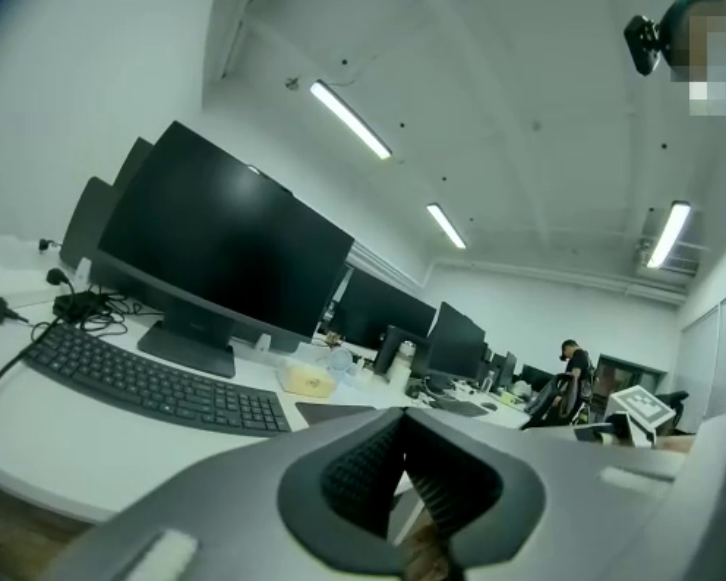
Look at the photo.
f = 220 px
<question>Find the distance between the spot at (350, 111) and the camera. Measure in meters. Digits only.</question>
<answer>2.15</answer>
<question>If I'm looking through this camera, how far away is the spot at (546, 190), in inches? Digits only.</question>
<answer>92</answer>
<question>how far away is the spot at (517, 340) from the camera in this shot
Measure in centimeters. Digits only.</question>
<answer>331</answer>
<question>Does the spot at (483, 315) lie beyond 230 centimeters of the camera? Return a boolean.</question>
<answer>True</answer>
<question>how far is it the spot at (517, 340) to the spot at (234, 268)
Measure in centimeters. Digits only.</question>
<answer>427</answer>
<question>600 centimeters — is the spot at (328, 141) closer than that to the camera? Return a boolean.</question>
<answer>True</answer>
